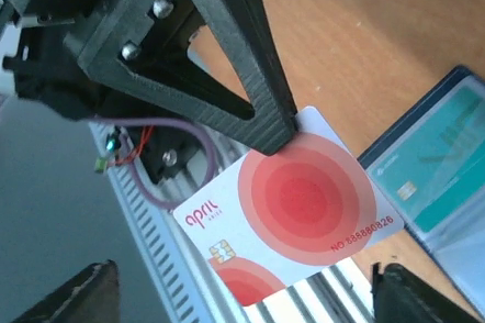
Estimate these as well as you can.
Prompt: If only the right half of the picture were kept, would the teal card seen at (454, 159) be cropped out?
Response: no

Prompt: If this photo were turned upside down, would the teal card seen at (454, 159) show up to the left or right of the held card seen at (289, 212)?
Response: left

